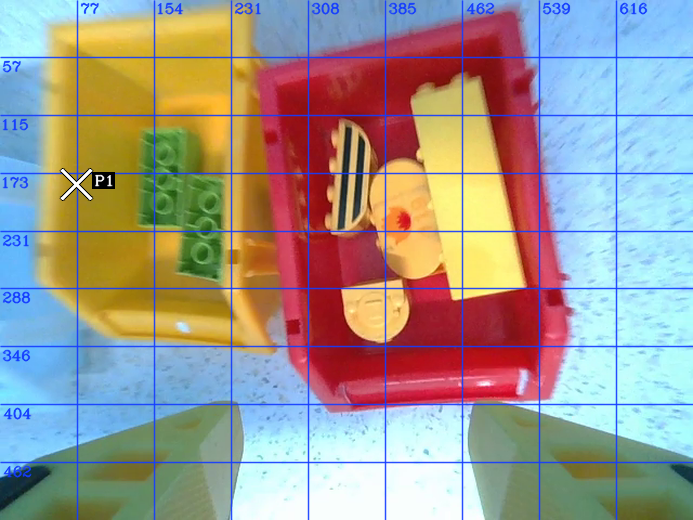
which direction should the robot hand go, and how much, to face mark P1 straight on left: 16cm, up: 1cm
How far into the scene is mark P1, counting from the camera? 24cm
